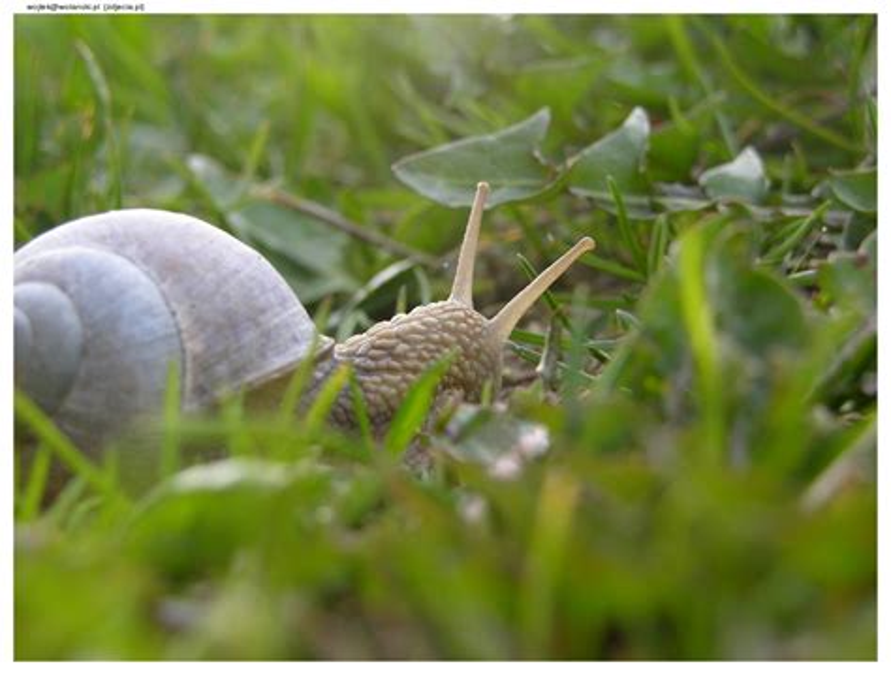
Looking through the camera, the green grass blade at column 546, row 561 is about 7.5 in away.
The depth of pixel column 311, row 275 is 14.4 in.
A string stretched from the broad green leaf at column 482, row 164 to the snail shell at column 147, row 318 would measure 2.9 in.
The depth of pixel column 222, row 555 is 8.2 in.
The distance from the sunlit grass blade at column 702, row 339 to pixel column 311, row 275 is 6.6 in.
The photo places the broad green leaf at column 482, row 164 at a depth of 12.3 in.
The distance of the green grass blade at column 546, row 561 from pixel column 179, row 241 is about 3.5 in.
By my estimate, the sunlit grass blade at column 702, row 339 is 8.2 in from the camera.
